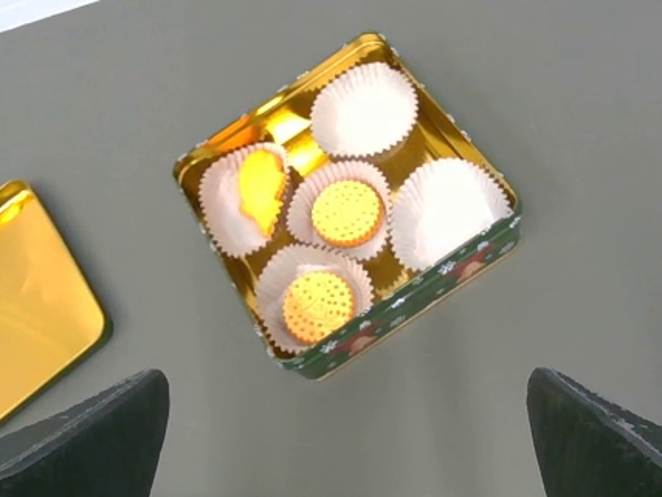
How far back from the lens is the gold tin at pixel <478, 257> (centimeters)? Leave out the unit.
36
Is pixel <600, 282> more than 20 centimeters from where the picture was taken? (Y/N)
Y
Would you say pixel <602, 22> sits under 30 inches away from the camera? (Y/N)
Y
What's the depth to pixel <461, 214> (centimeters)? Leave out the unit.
38
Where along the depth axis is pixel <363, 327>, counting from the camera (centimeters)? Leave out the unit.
35
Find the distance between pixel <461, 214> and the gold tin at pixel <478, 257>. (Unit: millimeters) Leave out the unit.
34
